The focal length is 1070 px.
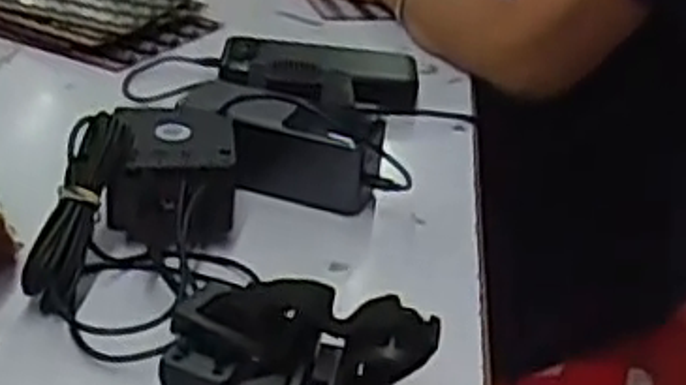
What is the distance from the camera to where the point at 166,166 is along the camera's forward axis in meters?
0.590

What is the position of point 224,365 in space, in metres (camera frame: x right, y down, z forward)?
(-0.053, 0.077, 0.476)

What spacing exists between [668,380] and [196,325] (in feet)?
2.816

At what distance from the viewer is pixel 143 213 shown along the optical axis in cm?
60.1

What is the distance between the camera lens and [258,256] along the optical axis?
694mm

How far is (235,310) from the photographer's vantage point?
1.558 ft

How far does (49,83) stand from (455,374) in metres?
0.385

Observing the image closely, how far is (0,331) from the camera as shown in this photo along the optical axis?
21.12 inches

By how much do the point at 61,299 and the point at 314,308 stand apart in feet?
0.511

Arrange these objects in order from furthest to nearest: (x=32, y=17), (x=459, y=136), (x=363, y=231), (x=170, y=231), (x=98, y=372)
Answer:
(x=32, y=17), (x=459, y=136), (x=363, y=231), (x=170, y=231), (x=98, y=372)

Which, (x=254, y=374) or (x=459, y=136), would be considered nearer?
(x=254, y=374)

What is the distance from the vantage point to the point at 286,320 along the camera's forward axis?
46.3 centimetres

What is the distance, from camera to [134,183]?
0.593 meters

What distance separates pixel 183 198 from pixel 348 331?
17.8 cm

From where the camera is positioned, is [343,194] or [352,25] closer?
[343,194]

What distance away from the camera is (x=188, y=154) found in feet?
1.979

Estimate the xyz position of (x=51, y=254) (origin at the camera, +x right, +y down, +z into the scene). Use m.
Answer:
(-0.150, 0.032, 0.548)

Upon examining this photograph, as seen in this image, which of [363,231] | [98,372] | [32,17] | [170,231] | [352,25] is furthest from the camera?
[352,25]

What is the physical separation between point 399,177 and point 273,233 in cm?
8.8

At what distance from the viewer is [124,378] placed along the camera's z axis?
0.510 metres

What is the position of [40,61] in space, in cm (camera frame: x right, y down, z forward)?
(-24.3, -10.5, 85.9)

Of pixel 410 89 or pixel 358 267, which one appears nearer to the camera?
pixel 358 267

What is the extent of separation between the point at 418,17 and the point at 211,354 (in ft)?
1.805
